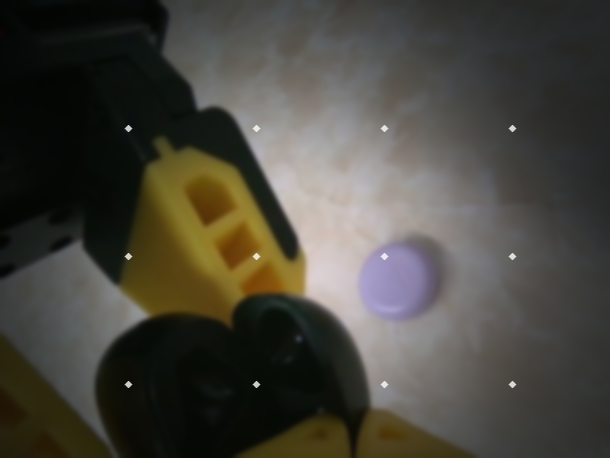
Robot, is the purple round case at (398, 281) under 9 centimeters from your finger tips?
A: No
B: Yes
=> A: No
